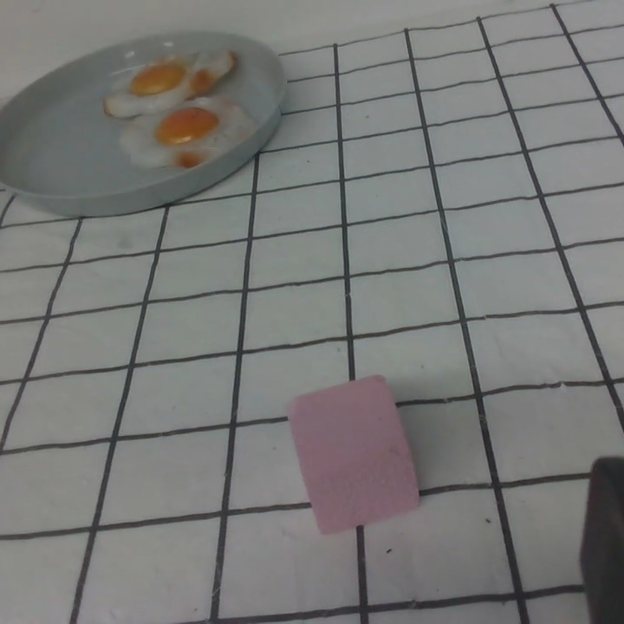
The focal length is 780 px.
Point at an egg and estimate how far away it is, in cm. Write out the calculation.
Location: (175, 79)
Edges: (103, 106), (235, 57)
Size in the image = √((235 − 103)² + (106 − 57)²) = 141 px
Physical size ≈ 9.1 cm
Distance = focal length × physical size / size in the image = 780 × 9.1 / 141 = 50.3 cm
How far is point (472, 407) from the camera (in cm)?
29.7
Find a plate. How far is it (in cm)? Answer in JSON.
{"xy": [52, 154], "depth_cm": 49.1}
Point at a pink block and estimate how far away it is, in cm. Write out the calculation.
Location: (344, 421)
Edges: (334, 387), (372, 521)
Size in the image = √((372 − 334)² + (521 − 387)²) = 139 px
Physical size ≈ 4.7 cm
Distance = focal length × physical size / size in the image = 780 × 4.7 / 139 = 26.4 cm
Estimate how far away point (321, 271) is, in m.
0.37
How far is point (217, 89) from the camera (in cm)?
50.6
